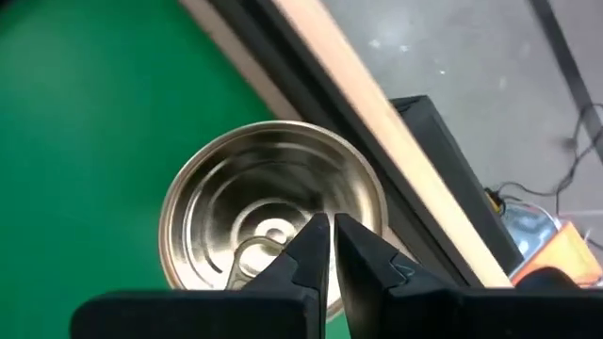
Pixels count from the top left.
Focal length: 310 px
lens-to-pixel (555, 93) distance (centimetres): 119.2
pixel (553, 104) camera distance (centimetres): 119.8
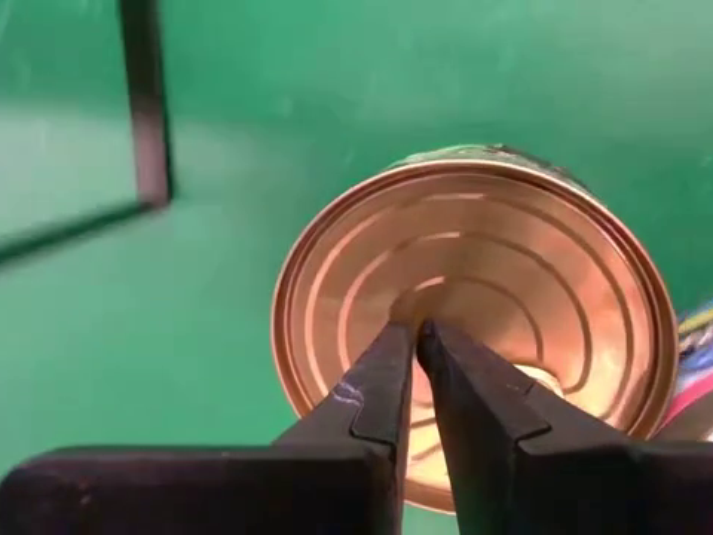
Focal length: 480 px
lens-to-gold tin at (477, 303) distance (centimetres): 11.5
pixel (559, 338) camera distance (centimetres): 11.5
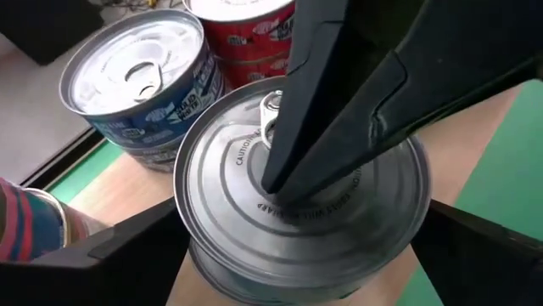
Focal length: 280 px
lens-to-silver tin at (305, 200) distance (centimetres): 7.8
pixel (312, 171) camera distance (centimetres): 7.0
